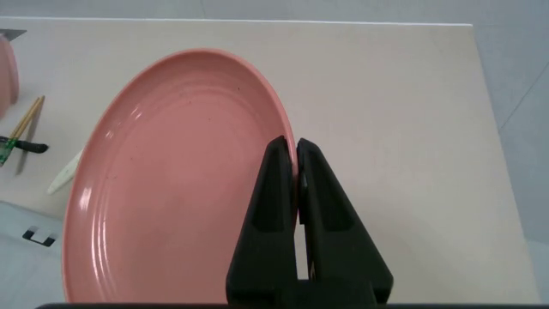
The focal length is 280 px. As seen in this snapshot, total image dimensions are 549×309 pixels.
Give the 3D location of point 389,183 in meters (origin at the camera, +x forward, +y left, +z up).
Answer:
(0.349, -0.145, -0.034)

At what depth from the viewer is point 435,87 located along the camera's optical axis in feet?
1.481

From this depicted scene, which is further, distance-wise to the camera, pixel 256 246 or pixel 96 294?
pixel 96 294

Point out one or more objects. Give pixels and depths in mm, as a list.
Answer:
- pink plate [171,189]: 165 mm

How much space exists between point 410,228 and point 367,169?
9.0 centimetres

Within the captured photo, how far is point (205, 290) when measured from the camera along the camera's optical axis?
0.138 meters

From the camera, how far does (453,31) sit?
0.552 m

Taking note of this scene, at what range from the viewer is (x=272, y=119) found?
130 mm

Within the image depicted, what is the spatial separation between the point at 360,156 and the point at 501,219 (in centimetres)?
16.6

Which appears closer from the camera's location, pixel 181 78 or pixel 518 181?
pixel 181 78

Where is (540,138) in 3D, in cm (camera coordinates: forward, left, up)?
(73.2, -70.9, 4.7)

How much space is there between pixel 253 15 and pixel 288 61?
9.43 inches

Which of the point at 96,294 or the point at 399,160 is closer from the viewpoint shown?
the point at 96,294

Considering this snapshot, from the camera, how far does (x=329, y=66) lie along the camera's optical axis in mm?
525

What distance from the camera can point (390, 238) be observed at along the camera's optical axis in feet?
0.998

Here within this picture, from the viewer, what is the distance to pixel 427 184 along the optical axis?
340 mm

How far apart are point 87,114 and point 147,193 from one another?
462 millimetres

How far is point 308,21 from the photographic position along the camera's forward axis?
652mm
